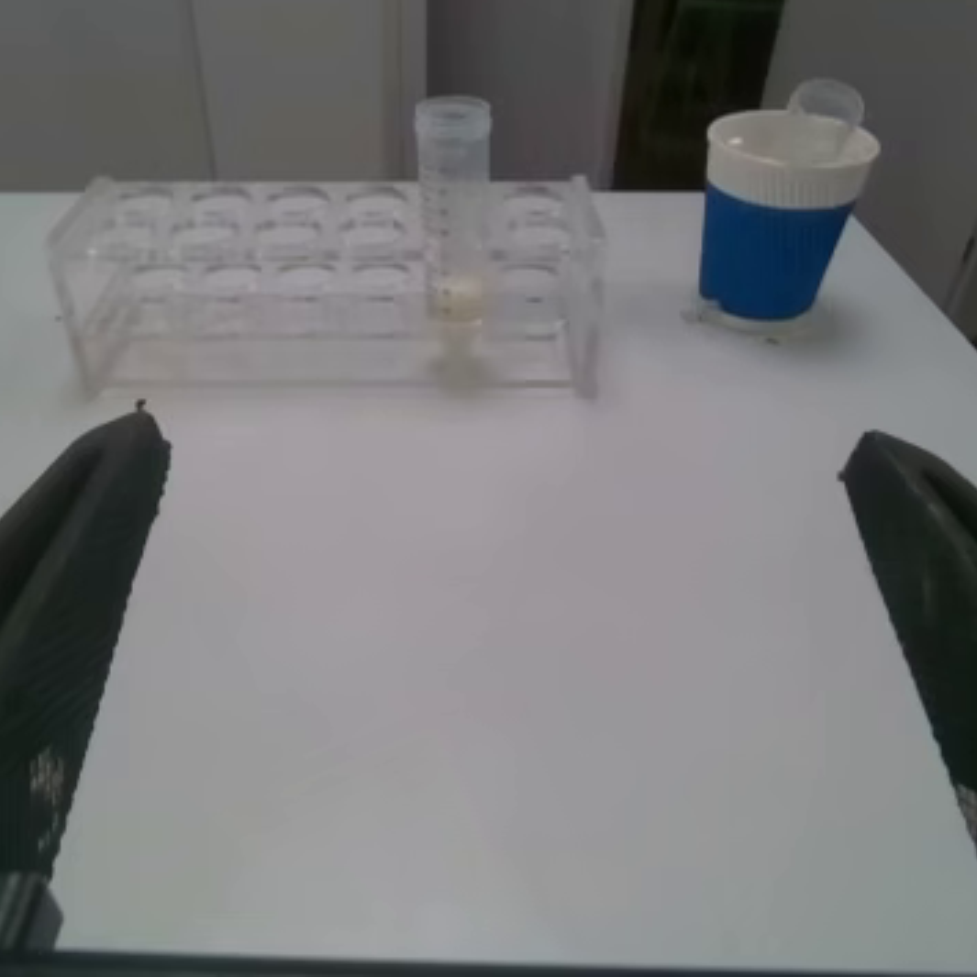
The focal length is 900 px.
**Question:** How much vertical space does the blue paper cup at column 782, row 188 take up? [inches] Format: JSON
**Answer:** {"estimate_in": 3.5}

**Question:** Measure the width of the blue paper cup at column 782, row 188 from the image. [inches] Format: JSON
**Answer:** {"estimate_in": 2.5}

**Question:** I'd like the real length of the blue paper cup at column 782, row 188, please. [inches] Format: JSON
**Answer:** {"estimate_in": 4.0}

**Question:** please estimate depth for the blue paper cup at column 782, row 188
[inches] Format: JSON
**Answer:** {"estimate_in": 15.9}

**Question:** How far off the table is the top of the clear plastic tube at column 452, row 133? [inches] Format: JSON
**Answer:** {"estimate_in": 4.6}

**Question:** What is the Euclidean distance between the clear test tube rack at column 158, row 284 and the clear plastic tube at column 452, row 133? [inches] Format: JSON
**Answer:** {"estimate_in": 5.7}

